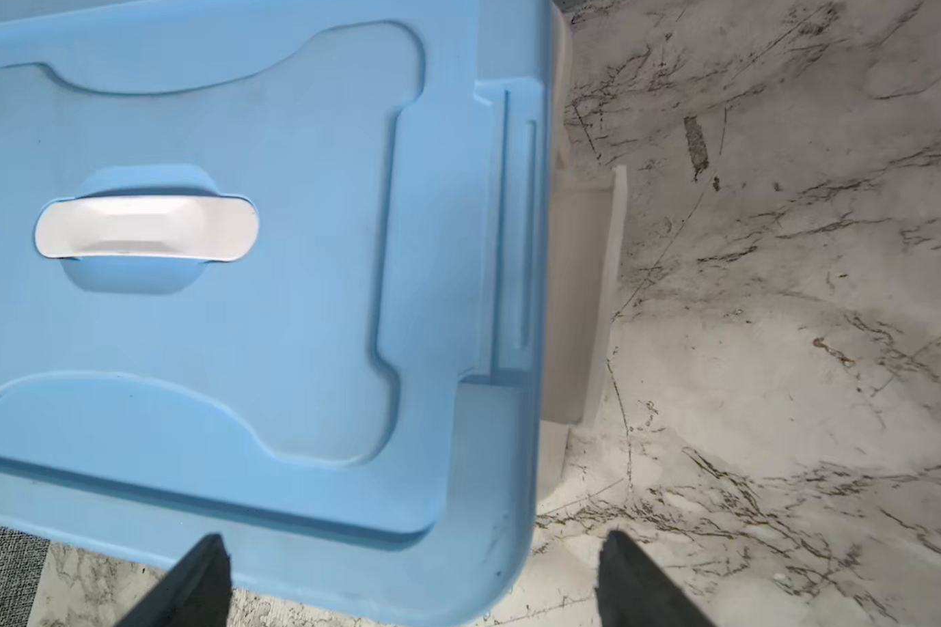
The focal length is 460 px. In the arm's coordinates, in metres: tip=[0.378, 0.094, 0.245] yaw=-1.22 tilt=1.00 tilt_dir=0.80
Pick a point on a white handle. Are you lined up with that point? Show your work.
White handle: pixel (202, 227)
Going straight down, the gripper lands at: (481, 549)
Error right in the picture ≈ -0.086 m
Error up in the picture ≈ 0.102 m
Picture right, in the arm's axes = (cos(yaw), sin(yaw)) = (cos(-1.22), sin(-1.22)) = (0.344, -0.939)
Picture up, in the arm's axes = (-sin(yaw), cos(yaw)) = (0.939, 0.344)
Move = error right · picture right + error up · picture up = -0.086 · (0.344, -0.939) + 0.102 · (0.939, 0.344) = (0.066, 0.116) m
Target = tip + move = (0.378, 0.094) + (0.066, 0.116) = (0.444, 0.210) m
Length of the move = √(0.066² + 0.116²) = 0.133 m
Lined up (within 0.02 m)? 0.133 ≥ 0.02, so no
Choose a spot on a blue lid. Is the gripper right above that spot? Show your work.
Blue lid: pixel (294, 398)
Going straight down, the gripper lands at: (481, 549)
Error right in the picture ≈ -0.056 m
Error up in the picture ≈ 0.042 m
Picture right, in the arm's axes = (cos(yaw), sin(yaw)) = (cos(-1.22), sin(-1.22)) = (0.344, -0.939)
Picture up, in the arm's axes = (-sin(yaw), cos(yaw)) = (0.939, 0.344)
Move = error right · picture right + error up · picture up = -0.056 · (0.344, -0.939) + 0.042 · (0.939, 0.344) = (0.020, 0.067) m
Target = tip + move = (0.378, 0.094) + (0.020, 0.067) = (0.398, 0.161) m
Length of the move = √(0.020² + 0.067²) = 0.070 m
Lined up (within 0.02 m)? 0.070 ≥ 0.02, so no
